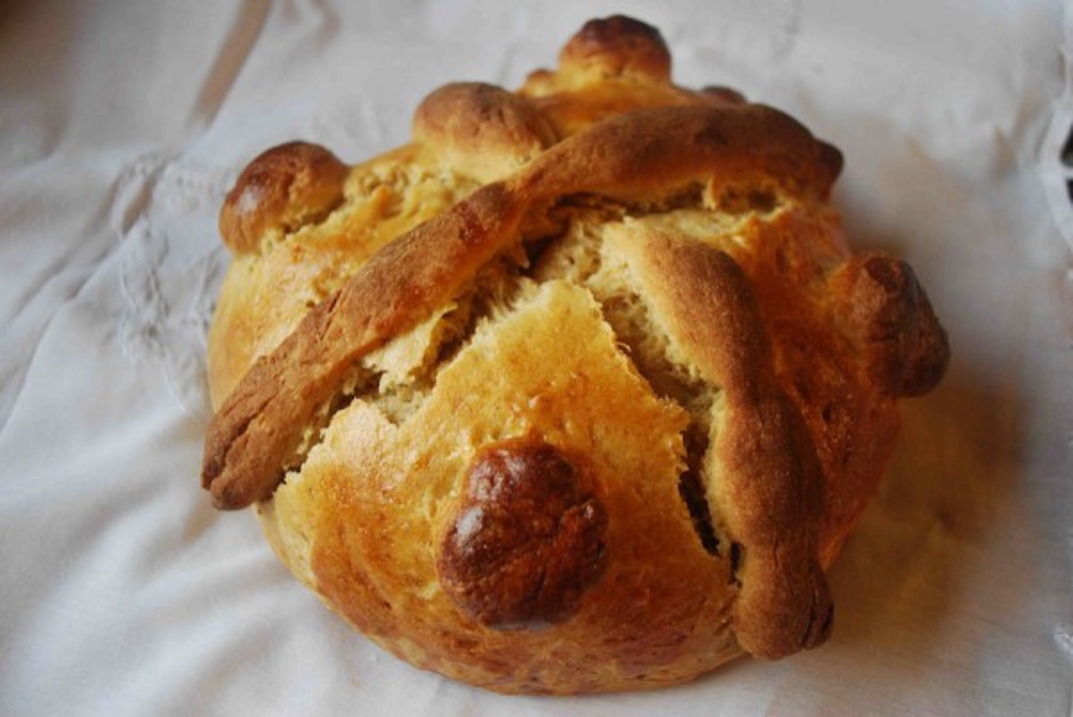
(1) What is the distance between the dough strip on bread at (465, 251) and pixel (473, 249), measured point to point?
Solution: Approximately 0.2 cm.
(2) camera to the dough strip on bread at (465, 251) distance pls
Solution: Approximately 40.9 cm.
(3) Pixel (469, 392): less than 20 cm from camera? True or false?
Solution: False.
